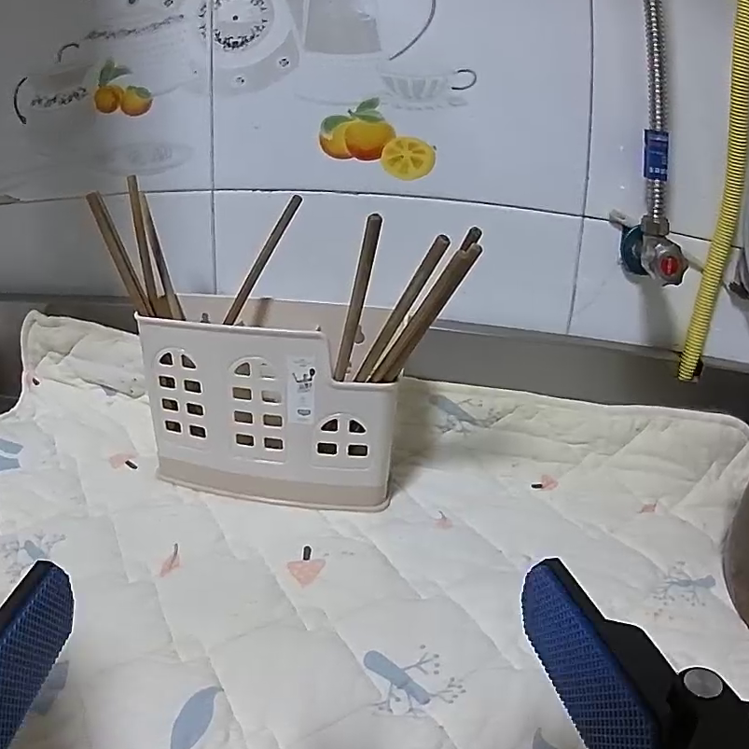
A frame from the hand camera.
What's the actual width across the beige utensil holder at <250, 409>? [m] 0.188m
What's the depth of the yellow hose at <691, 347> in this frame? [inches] 16.6in
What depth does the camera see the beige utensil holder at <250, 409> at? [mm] 412mm
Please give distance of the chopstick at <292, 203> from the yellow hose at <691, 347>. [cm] 37.9cm
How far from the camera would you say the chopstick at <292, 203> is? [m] 0.468m
